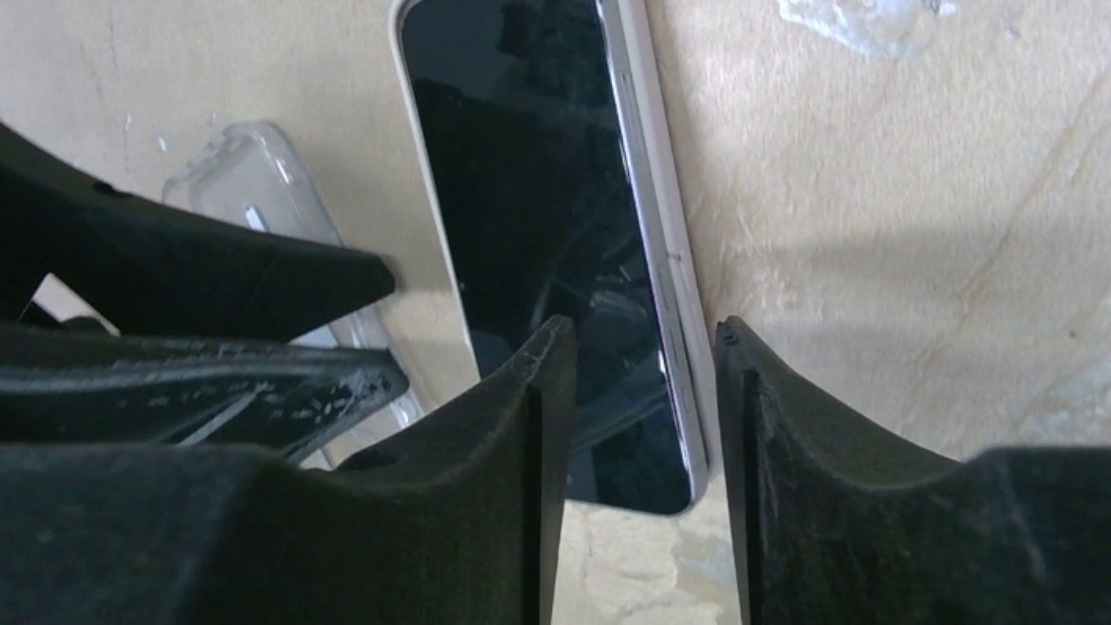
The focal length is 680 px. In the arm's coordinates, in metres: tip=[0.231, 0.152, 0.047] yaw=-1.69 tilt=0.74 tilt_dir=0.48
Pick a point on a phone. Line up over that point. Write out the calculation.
Phone: pixel (521, 27)
Going straight down, the gripper lands at: (705, 284)
Error right in the picture ≈ -0.045 m
Error up in the picture ≈ 0.064 m
Picture right, in the arm's axes = (cos(yaw), sin(yaw)) = (cos(-1.69), sin(-1.69)) = (-0.119, -0.993)
Picture up, in the arm's axes = (-sin(yaw), cos(yaw)) = (0.993, -0.119)
Move = error right × picture right + error up × picture up = -0.045 × (-0.119, -0.993) + 0.064 × (0.993, -0.119) = (0.069, 0.037) m
Goal = tip + move = (0.231, 0.152) + (0.069, 0.037) = (0.300, 0.189) m
Length of the move = √(0.069² + 0.037²) = 0.078 m
Lined up already (within 0.02 m)? 0.078 ≥ 0.02, so no
